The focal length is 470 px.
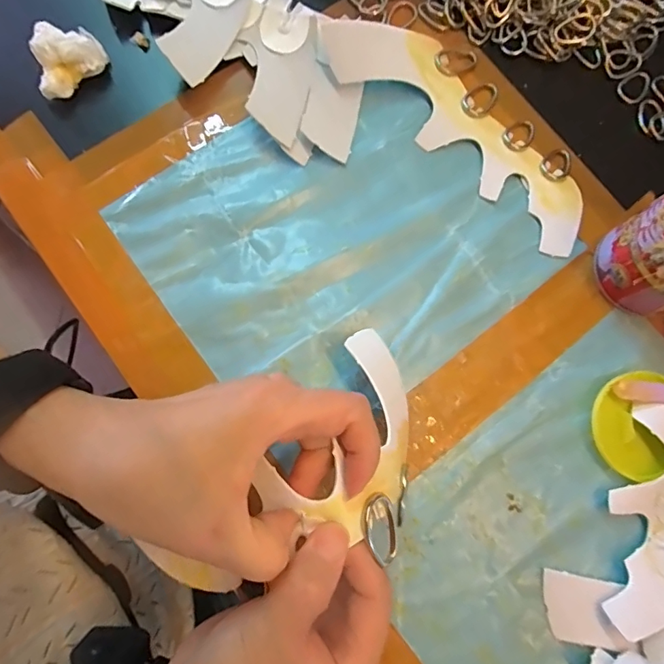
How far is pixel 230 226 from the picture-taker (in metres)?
0.305

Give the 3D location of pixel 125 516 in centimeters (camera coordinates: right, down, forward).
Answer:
(-7.5, 6.7, 16.9)

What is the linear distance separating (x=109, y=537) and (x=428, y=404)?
25.4 cm

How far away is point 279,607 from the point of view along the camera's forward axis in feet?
0.600

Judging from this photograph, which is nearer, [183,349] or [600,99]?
[183,349]

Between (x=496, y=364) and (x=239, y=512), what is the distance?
0.620ft

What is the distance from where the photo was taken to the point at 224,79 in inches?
13.04

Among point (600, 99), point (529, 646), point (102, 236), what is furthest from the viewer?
point (600, 99)

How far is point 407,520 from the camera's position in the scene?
0.274 m

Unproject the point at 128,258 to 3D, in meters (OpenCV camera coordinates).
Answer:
(-0.130, -0.047, 0.297)

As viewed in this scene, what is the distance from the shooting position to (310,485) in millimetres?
207

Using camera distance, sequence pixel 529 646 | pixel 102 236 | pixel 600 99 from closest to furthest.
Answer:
pixel 529 646, pixel 102 236, pixel 600 99

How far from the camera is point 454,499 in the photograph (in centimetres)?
27.6

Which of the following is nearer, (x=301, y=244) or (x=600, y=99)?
(x=301, y=244)

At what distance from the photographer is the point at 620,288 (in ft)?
0.955

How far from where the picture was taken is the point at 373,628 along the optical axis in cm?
20.0

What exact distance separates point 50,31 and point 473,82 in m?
0.285

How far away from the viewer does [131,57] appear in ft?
1.093

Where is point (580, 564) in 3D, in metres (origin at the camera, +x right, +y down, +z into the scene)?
(0.144, 0.135, 0.270)

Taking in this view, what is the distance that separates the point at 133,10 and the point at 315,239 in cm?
20.9

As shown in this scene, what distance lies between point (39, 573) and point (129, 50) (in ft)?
1.150

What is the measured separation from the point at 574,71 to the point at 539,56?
0.029 metres
